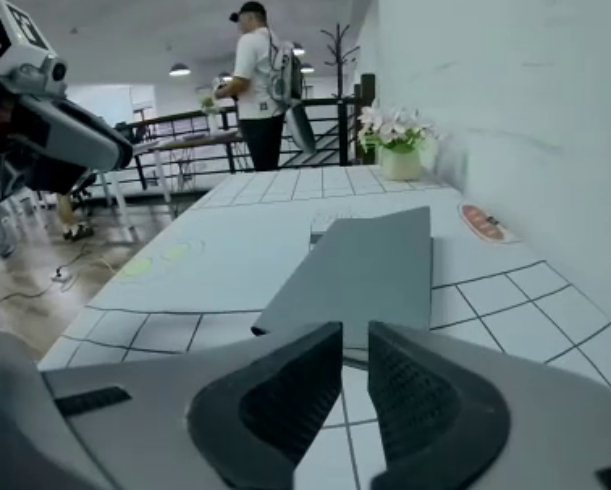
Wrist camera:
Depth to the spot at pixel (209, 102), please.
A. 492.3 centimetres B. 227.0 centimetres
B. 227.0 centimetres
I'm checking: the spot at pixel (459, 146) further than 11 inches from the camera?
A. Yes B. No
A. Yes
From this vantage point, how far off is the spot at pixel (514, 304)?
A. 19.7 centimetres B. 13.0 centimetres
A. 19.7 centimetres
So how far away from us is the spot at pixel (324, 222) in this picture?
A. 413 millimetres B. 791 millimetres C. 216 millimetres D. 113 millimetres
A. 413 millimetres
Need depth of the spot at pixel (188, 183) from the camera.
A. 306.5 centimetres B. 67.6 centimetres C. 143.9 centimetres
A. 306.5 centimetres
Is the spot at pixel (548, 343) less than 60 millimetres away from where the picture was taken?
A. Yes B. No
B. No
